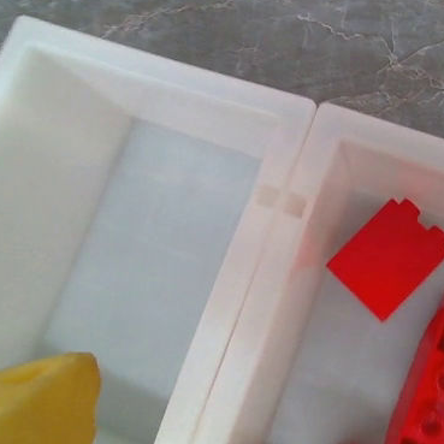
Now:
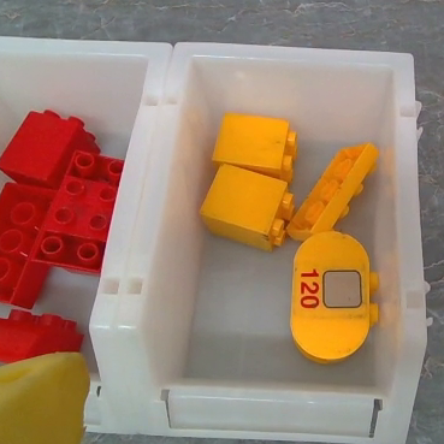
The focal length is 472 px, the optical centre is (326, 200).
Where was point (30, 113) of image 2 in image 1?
[388, 203]
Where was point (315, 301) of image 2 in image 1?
out of view
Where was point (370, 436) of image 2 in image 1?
out of view
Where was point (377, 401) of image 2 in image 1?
out of view
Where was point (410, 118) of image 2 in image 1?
out of view
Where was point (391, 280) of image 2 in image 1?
out of view
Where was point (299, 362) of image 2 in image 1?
out of view
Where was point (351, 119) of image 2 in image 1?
out of view
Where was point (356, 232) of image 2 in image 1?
out of view
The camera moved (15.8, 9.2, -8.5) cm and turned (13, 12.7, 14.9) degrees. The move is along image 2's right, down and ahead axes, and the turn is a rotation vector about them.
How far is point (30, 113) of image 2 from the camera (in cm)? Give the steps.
Same point in image 1: (388, 203)
Lens distortion: small
With the camera's turn undone = (388, 203) rotated by (-13, -12.7, -14.9) degrees = (297, 308)
Shift in x = 297 - 30 = 267 px
Pixels from centre = 297 - 326 = -29 px
Depth = (focal length * move right - pixels from centre * move ahead) / shift = (472 * 15.8 - (-29) * (-8.5)) / 267 = (7457.6 - 246.5) / 267 = 7211.1 / 267 = 27.0 cm
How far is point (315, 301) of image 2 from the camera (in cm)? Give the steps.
Same point in image 1: out of view, so can't triangulate
Depth ≈ 23.0 cm
